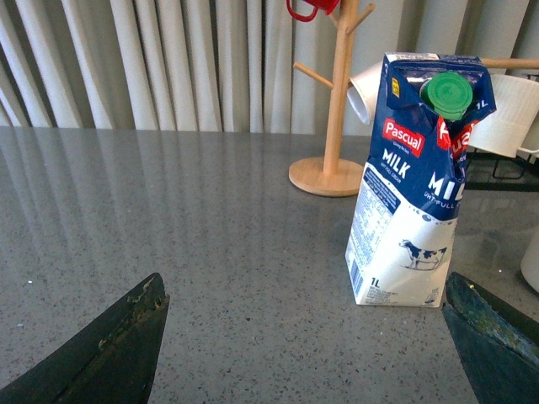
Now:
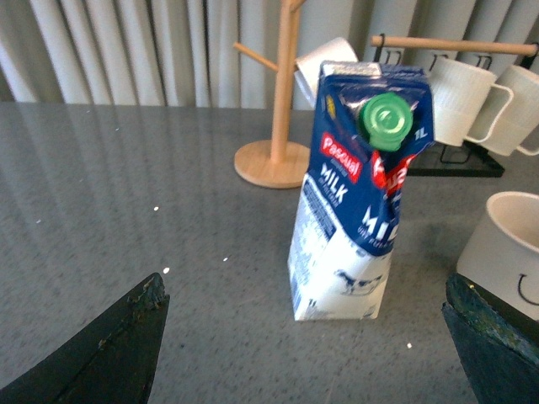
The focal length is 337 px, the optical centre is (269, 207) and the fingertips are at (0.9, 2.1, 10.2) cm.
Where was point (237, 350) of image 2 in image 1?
[301, 326]
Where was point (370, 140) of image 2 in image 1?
[434, 109]
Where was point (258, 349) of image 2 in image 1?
[322, 326]
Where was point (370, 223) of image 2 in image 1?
[437, 185]
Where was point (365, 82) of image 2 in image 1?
[426, 66]
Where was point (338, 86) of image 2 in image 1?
[401, 69]
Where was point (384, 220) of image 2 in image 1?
[451, 179]
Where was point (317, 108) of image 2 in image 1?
[378, 100]
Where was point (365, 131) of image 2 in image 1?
[430, 103]
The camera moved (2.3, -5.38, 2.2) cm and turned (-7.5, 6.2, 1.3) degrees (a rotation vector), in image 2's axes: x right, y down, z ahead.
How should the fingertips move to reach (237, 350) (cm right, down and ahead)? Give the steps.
In image 1: (301, 326)
Lens distortion: small
Without the rotation = (301, 326) rotated by (7.5, -6.2, -1.3) degrees = (266, 278)
Shift in y = 278 - 350 = -72 px
Pixels from centre = 278 - 207 = 71 px
Depth = (focal length × move down - pixels from centre × move ahead) / shift = (337 × (-5.38) - 71 × 2.2) / (-72) = (-1813.06 - 156.2) / (-72) = -1969.26 / (-72) = 27.4 cm
Right of the camera = (x - centre x) × depth / focal length = (237 - 269) × 27.4 / 337 = -2.6 cm
Down from the camera = (y - centre y) × depth / focal length = (350 - 207) × 27.4 / 337 = 11.6 cm
From the fingertips = (right, down, depth) - fingertips = (-2.6, 11.6, 27.4) - (0.9, 2.1, 10.2) = (-3.5, 9.5, 17.2) cm
Between the fingers? no
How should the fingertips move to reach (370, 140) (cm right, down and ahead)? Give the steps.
In image 1: (434, 109)
Lens distortion: small
Without the rotation = (434, 109) rotated by (7.5, -6.2, -1.3) degrees = (395, 61)
Shift in y = 61 - 140 = -79 px
Pixels from centre = 61 - 207 = -146 px
Depth = (focal length × move down - pixels from centre × move ahead) / shift = (337 × (-5.38) - (-146) × 2.2) / (-79) = (-1813.06 - (-321.2)) / (-79) = -1491.86 / (-79) = 18.9 cm
Right of the camera = (x - centre x) × depth / focal length = (370 - 269) × 18.9 / 337 = 5.7 cm
Down from the camera = (y - centre y) × depth / focal length = (140 - 207) × 18.9 / 337 = -3.8 cm
From the fingertips = (right, down, depth) - fingertips = (5.7, -3.8, 18.9) - (0.9, 2.1, 10.2) = (4.8, -5.9, 8.7) cm
Between the fingers? no
